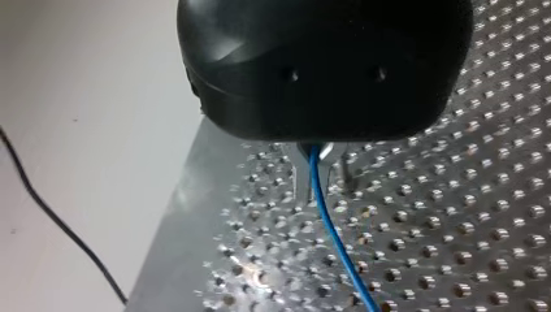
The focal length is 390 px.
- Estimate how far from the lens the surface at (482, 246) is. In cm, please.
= 25
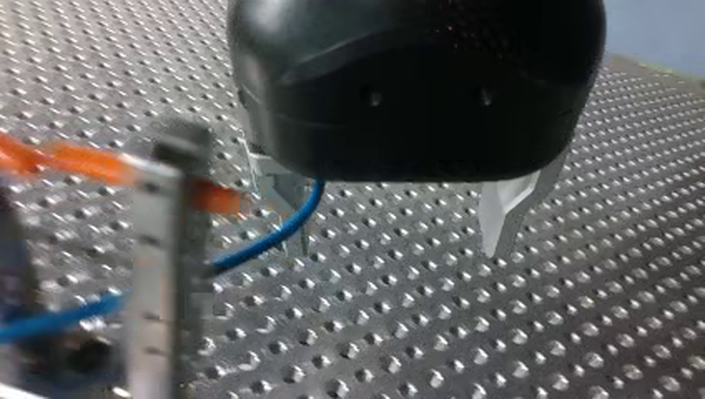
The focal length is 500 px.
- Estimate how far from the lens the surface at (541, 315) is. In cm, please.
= 27
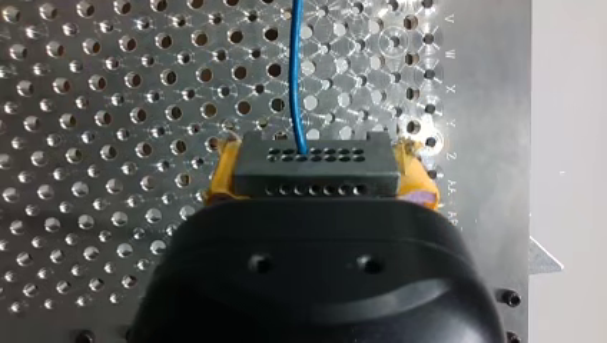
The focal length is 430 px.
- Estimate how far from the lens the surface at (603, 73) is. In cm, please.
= 27
